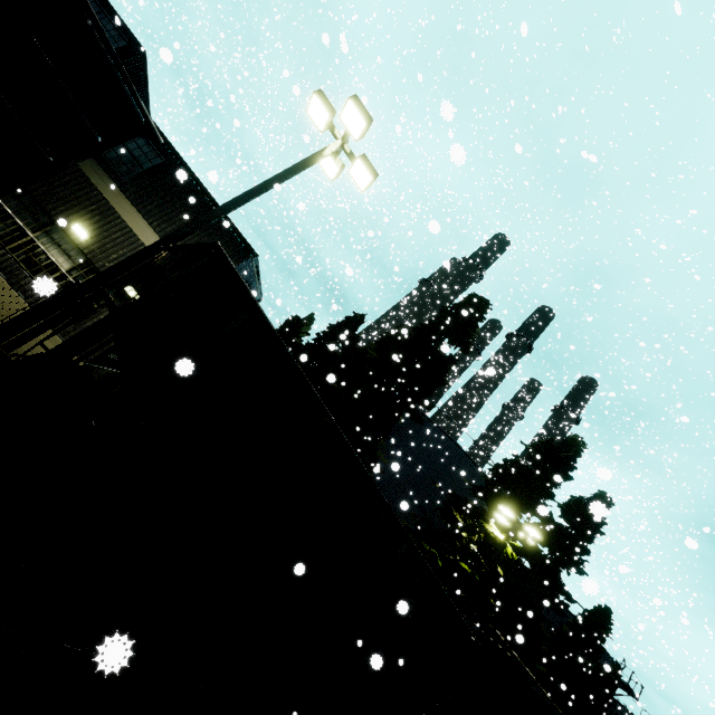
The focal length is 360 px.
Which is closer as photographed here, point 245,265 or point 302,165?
point 302,165

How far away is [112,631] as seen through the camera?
18.5 feet

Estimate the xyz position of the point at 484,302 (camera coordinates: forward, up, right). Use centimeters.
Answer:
(2262, 350, 802)

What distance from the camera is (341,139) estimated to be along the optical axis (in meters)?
9.03

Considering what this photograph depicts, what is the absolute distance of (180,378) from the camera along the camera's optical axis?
12.3 feet

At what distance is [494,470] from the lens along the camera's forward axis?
62.4 ft

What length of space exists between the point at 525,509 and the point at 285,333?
64.6ft

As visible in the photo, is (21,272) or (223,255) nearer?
(223,255)

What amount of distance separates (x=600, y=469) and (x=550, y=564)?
788 inches

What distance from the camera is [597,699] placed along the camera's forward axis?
24.6 meters

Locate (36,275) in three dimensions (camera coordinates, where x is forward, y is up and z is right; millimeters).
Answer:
(10234, 2351, -9195)

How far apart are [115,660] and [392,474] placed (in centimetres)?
2238

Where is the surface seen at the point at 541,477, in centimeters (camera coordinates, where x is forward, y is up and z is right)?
(1822, -612, 937)

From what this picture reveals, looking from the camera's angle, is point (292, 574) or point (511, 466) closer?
point (292, 574)

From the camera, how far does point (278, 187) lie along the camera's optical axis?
6309 millimetres

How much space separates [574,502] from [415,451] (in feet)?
32.8

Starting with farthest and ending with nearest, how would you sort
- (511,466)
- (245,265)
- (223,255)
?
1. (511,466)
2. (245,265)
3. (223,255)

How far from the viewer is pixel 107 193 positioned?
433 inches

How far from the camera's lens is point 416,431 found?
24.8 m

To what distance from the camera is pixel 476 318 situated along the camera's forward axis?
72.1 feet

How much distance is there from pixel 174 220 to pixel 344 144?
626 cm

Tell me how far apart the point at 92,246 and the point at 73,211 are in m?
1.11

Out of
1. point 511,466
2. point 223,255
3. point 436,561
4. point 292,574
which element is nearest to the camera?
point 223,255
